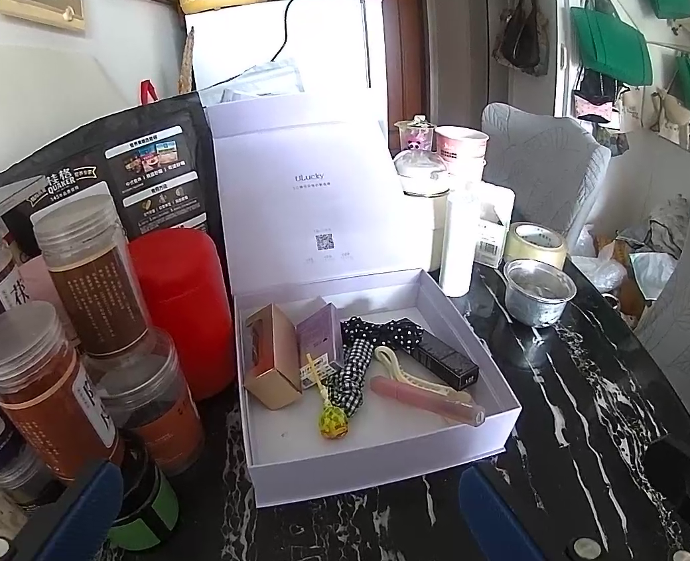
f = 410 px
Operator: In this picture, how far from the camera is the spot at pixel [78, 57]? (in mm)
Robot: 467 mm
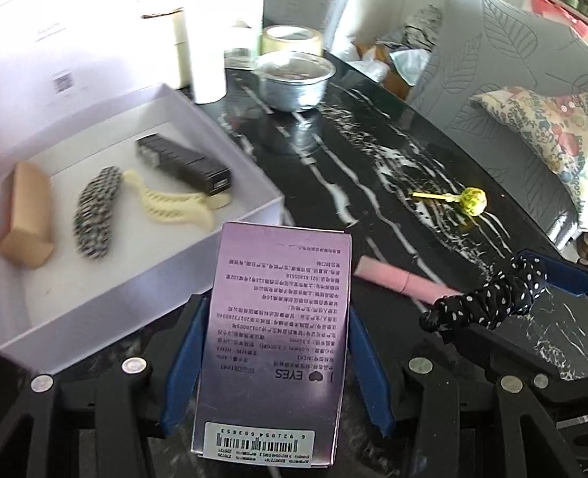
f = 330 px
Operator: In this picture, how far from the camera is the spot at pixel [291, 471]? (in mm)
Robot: 164 mm
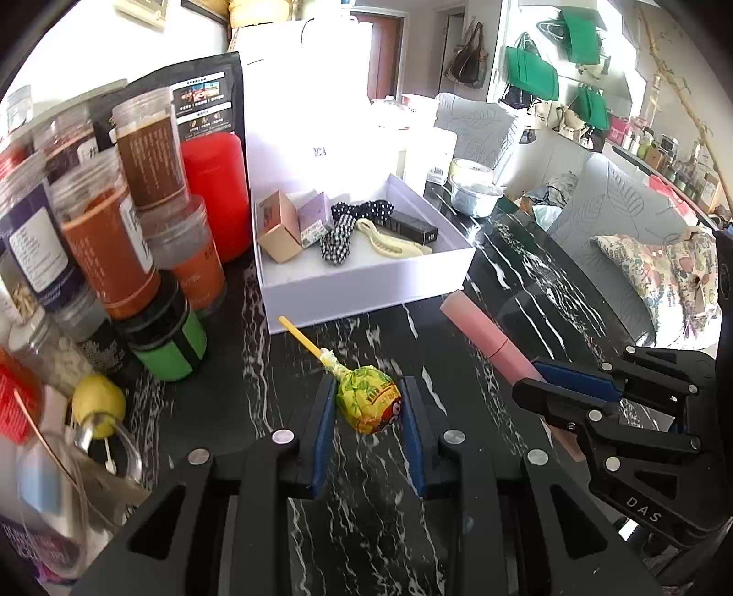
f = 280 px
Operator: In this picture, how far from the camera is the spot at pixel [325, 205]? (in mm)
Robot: 346 mm
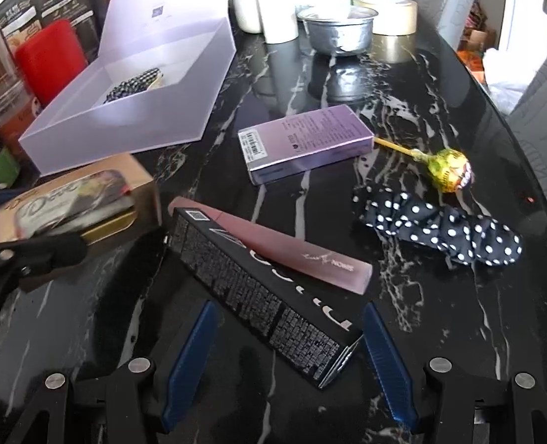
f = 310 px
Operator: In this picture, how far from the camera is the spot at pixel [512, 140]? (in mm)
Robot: 198 mm
